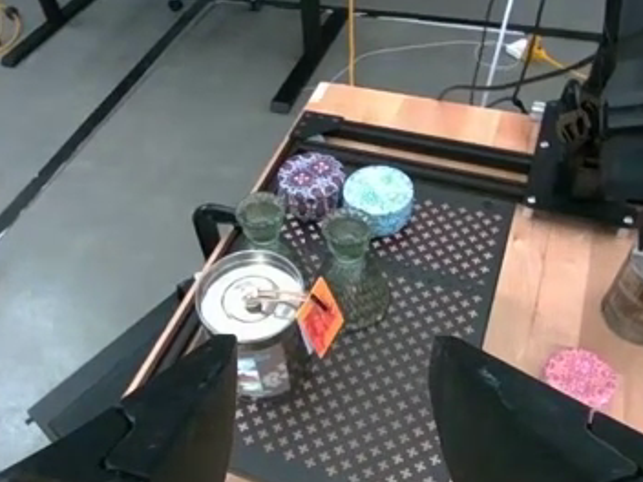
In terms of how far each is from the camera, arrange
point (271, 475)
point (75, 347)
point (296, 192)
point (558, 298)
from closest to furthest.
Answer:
point (271, 475)
point (296, 192)
point (558, 298)
point (75, 347)

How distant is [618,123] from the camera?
0.59 m

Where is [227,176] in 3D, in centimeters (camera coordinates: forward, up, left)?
(205.9, 22.6, 33.4)

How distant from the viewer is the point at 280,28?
2707 mm

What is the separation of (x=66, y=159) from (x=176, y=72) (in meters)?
0.64

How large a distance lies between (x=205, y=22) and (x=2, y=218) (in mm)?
1379

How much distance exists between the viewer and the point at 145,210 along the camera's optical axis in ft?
6.42

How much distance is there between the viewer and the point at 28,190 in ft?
6.65

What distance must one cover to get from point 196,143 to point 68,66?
88.2 cm

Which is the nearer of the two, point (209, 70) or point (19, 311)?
point (19, 311)

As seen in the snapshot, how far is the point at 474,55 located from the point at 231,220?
82.11 inches

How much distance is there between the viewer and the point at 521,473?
0.246ft

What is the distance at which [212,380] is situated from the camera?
82 mm

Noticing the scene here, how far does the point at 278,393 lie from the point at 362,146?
474 mm

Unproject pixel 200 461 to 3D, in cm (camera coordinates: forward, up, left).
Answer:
(7.5, -2.9, 1.6)

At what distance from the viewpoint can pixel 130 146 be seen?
2188 mm

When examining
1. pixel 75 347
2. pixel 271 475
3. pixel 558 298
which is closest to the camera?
pixel 271 475

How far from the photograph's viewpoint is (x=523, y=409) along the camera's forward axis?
0.08 meters

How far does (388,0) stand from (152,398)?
302.7 centimetres

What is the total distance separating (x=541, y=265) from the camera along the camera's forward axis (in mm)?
692

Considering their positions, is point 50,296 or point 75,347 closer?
point 75,347

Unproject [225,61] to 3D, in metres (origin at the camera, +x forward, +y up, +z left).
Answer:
(2.547, 0.776, 0.420)
